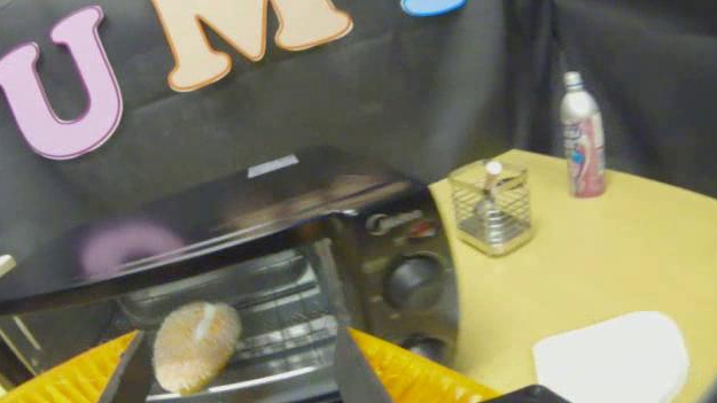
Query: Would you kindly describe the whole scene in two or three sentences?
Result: A black toaster oven sits by a yellow tabletop, with what looks like a bread roll in front of it between orange gripper fingers. A small wire basket, a pink and white bottle and a flat white item are also on the table. Behind them hangs a dark cloth decorated with large colourful letters.
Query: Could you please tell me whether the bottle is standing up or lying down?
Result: Standing upright
Query: Seen from the camera, which is farther off, the food @ (195, 346) or the toaster oven @ (305, 219)? Reply in plain English.
Result: It's the food.
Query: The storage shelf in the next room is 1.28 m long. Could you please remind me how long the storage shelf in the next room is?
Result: 1.28 m
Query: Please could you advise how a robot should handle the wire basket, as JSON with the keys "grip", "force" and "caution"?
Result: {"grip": "hold it by opposite sides or the rim", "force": "gentle to moderate", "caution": "keep it level so the item inside does not fall out"}
